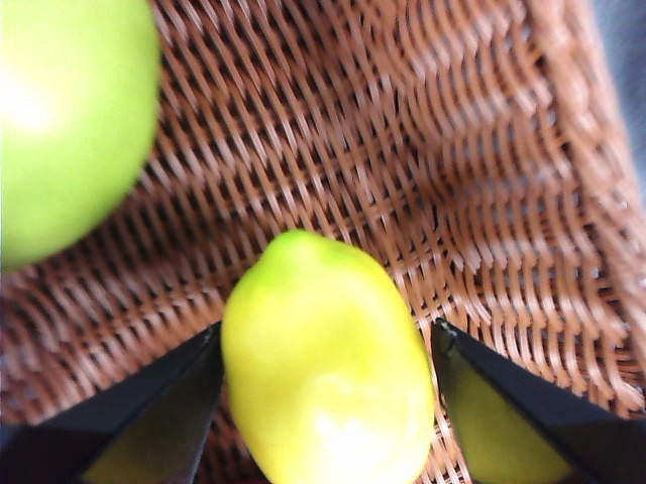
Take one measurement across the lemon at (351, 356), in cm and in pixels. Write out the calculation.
Real size ≈ 5.2 cm
Opposite edges: (223, 356), (427, 356)
Size in the image = 427 − 223 = 204 px
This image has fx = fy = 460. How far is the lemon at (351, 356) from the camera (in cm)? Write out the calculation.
Depth = focal length × real size ÷ size in the image = 460 × 5.2 ÷ 204 = 11.7 cm
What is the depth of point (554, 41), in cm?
11.2
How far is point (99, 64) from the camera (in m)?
0.09
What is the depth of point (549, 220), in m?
0.13
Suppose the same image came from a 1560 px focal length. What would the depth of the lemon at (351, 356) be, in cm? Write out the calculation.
Depth = focal length × real size ÷ size in the image = 1560 × 5.2 ÷ 204 = 39.8 cm
